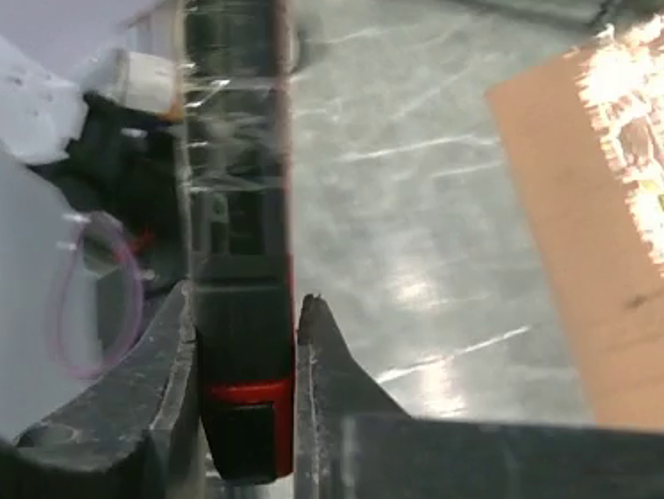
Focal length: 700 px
Input: How far away from the viewer does the spot at column 205, row 298 sit, in centimetres?
Output: 11.6 cm
Input: What's the camera's distance to the spot at column 631, row 325, in centimetres?
Output: 33.8 cm
Input: Can you see whether the spot at column 105, row 177 or the spot at column 9, row 229 is farther from the camera?
Output: The spot at column 9, row 229
Input: Guess how far the spot at column 234, row 366 is from the lens. Measure in centimetres.
Output: 11.9 cm
Input: Could you tell me how far apart the spot at column 234, row 366 and the spot at column 223, row 70 really are, in centimetres?
Output: 5.0 cm
Input: Could you estimate how much farther the spot at column 470, row 27 is from the camera than the spot at column 223, row 70, in centimetres?
Output: 47.5 cm
Input: How long would a straight line from the spot at column 105, row 177 to the spot at column 205, row 298 be, in centimetres?
Output: 50.1 cm
